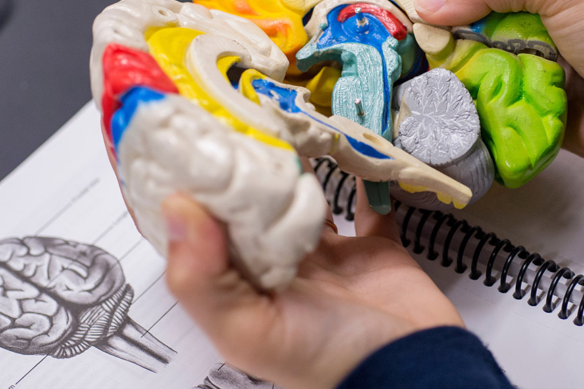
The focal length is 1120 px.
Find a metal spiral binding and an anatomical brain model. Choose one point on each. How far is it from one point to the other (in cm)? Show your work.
Metal spiral binding: at (530, 271), depth ≈ 46.0 cm
Anatomical brain model: at (322, 76), depth ≈ 45.8 cm
Offset across the image ≈ 11.7 cm
Depth offset = 46.0 − 45.8 = 0.2 cm
Straight-line distance = √(offset across the image² + depth offset²) = √(11.7² + 0.2²) = 11.7 cm
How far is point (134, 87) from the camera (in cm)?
36.2
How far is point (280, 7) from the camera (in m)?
0.455
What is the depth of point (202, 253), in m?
0.354
